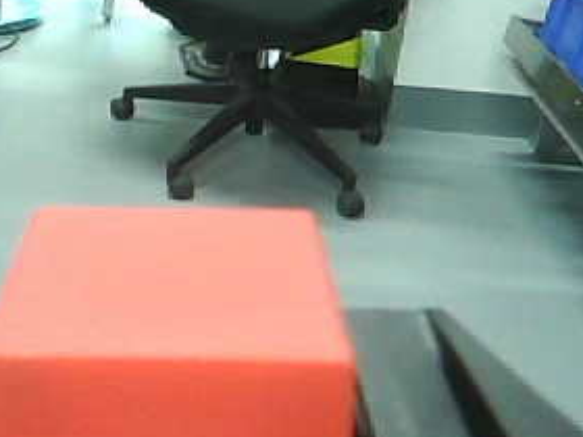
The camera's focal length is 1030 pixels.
<question>Could you estimate how far the surface at (340,113) is from the camera?
[a] 3.97 metres
[b] 1.55 metres
[c] 2.48 metres</question>
<answer>[c]</answer>
<question>What's the camera-distance offset of the surface at (96,96) beyond the surface at (359,390)?
[a] 2.44 metres
[b] 1.26 metres</question>
<answer>[a]</answer>
<question>Give me the depth of the surface at (257,217).
[a] 0.11 metres
[b] 0.24 metres
[c] 0.53 metres</question>
<answer>[a]</answer>
<question>Give me the depth of the surface at (375,331).
[a] 0.10 metres
[b] 0.15 metres
[c] 0.23 metres</question>
<answer>[a]</answer>
